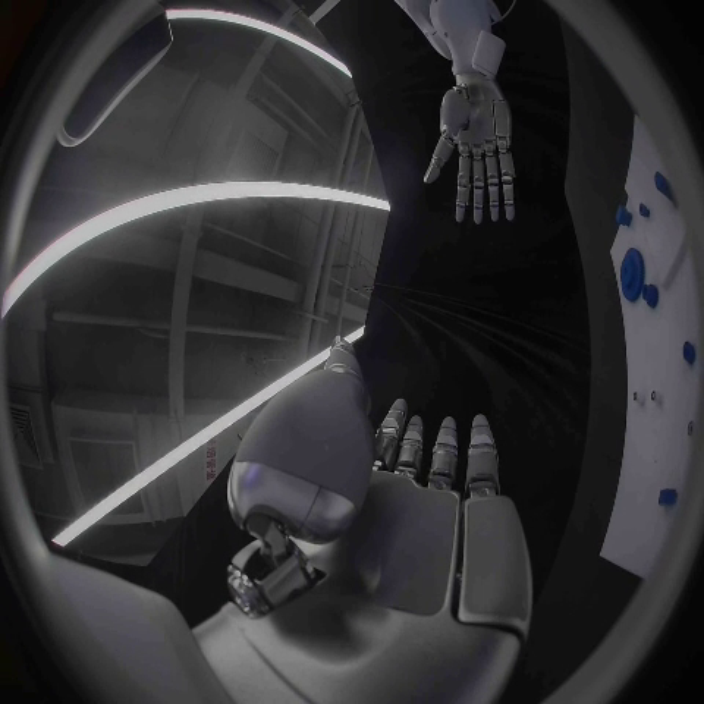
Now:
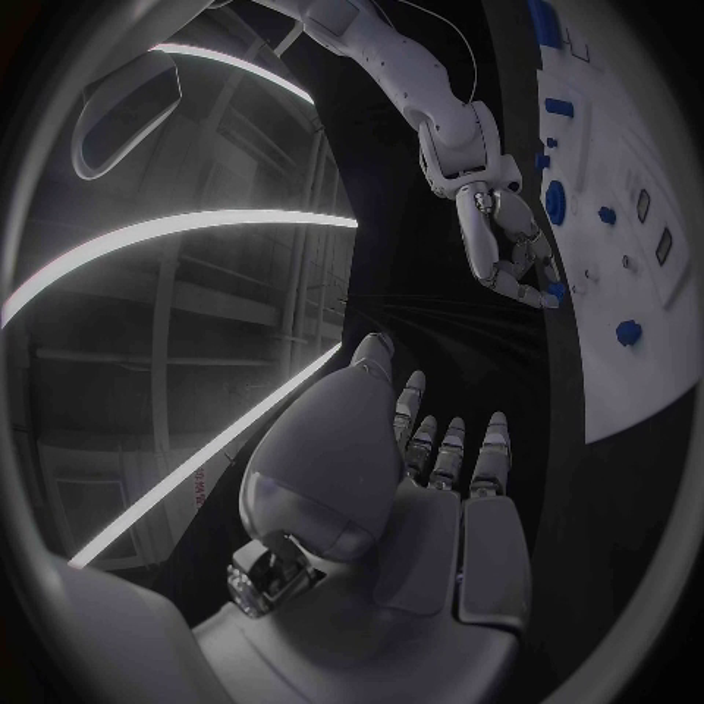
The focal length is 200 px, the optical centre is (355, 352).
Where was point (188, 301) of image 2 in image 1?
[210, 270]
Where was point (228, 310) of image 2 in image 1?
[250, 282]
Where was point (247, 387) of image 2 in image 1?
[264, 360]
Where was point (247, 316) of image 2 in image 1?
[269, 289]
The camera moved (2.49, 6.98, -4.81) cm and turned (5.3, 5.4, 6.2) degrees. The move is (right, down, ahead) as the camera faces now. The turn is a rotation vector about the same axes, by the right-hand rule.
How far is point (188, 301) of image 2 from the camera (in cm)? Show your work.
Match in image 1: (210, 270)
Lens distortion: too large to triangulate
Estimated depth ≈ 146.6 cm
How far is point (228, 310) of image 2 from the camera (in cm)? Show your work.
Match in image 1: (250, 282)
Lens distortion: too large to triangulate
Estimated depth ≈ 177.1 cm
